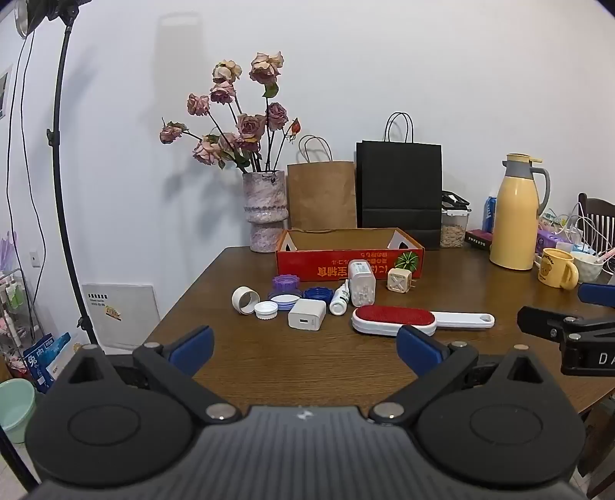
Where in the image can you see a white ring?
[245,299]

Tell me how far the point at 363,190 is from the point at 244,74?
548mm

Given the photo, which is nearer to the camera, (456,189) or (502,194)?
(502,194)

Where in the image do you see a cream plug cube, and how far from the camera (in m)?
(399,281), 0.549 m

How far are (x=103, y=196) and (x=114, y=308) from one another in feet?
1.585

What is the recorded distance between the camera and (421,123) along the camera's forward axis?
2.728 ft

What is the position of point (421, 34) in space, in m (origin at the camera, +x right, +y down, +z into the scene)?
(0.404, -0.781, 0.723)

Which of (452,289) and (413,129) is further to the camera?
(413,129)

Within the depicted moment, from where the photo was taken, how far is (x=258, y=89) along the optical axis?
0.808 meters

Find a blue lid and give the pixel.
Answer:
[318, 294]

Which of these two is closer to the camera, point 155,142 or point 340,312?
point 340,312

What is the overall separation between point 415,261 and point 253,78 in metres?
0.547

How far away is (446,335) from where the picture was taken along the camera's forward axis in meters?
0.394

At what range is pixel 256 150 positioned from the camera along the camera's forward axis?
71.6 centimetres

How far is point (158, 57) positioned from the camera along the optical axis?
75.3 centimetres

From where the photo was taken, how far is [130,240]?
963 mm

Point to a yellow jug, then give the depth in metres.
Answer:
[515, 219], 0.600 metres

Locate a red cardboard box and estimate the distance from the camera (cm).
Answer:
(334, 265), 61.3 cm

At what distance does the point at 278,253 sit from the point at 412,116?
2.142ft

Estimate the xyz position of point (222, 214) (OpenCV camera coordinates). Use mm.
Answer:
(-283, -143, 934)

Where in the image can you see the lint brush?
[396,320]

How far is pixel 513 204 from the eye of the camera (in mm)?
598

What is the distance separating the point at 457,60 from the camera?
2.446 ft
